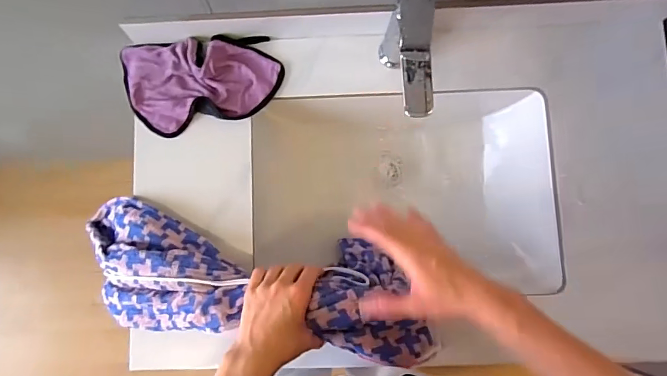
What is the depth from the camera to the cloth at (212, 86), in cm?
65.6
